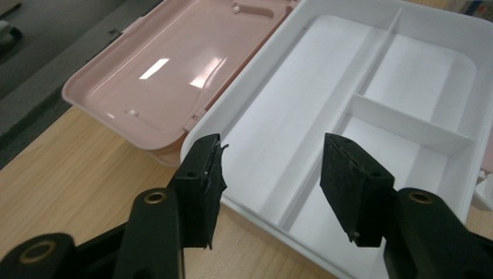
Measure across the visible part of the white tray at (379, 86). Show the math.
True span ~ 18.5 cm
Edge pixels: (270, 40), (468, 206)
Apparent span = sqrt((468 - 270)**2 + (206 - 40)**2) = 258 px
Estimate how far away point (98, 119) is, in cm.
21.2
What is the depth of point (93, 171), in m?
0.31
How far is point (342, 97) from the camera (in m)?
0.21
